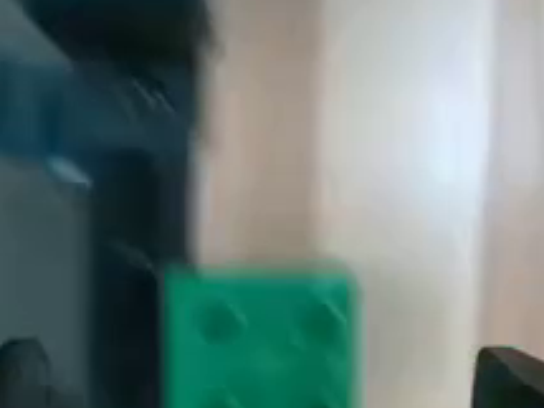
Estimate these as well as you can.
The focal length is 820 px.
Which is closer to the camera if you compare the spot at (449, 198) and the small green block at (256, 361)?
The small green block at (256, 361).
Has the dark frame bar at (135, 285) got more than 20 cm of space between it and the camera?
Nope.
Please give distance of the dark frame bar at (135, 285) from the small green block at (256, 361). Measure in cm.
About 3.0 cm.
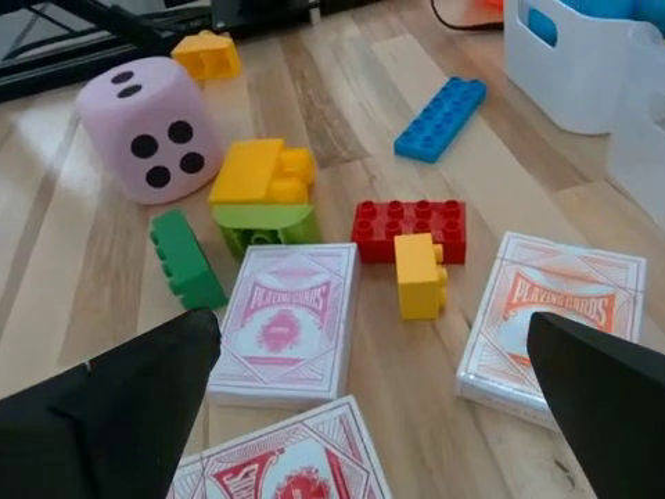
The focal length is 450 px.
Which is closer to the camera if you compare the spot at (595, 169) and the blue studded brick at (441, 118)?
The spot at (595, 169).
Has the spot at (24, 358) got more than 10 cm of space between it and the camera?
Yep.
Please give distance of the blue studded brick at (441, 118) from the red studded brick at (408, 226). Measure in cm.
About 12.0 cm.
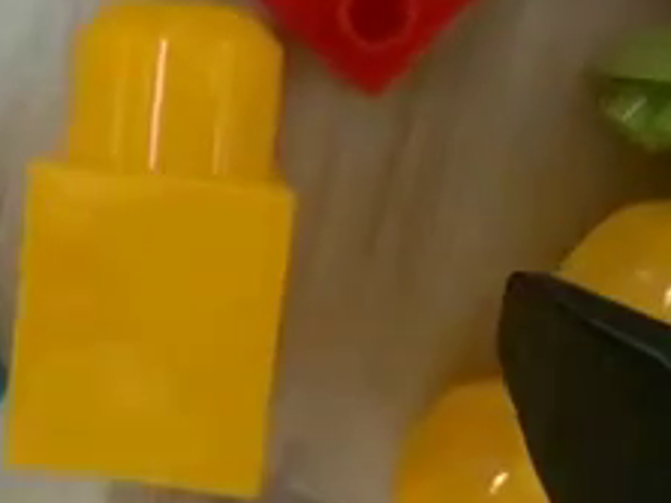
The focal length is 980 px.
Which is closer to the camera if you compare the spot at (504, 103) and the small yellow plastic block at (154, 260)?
The small yellow plastic block at (154, 260).
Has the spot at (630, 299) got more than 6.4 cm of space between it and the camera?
Yep.
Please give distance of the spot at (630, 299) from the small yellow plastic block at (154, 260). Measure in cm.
About 5.8 cm.
